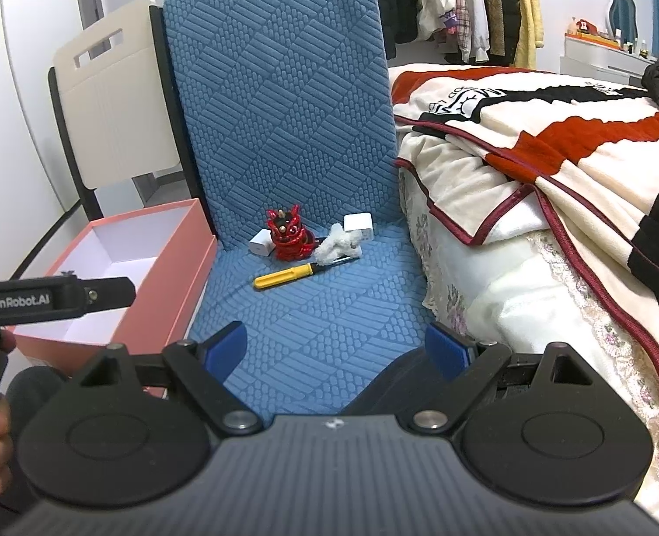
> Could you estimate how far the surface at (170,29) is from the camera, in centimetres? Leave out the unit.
38.6
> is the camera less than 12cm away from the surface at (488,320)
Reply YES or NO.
NO
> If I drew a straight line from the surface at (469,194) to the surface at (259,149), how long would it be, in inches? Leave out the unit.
13.8
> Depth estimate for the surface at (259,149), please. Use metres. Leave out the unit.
0.522
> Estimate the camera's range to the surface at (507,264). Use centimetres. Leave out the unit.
26.2
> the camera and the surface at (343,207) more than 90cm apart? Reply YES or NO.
NO
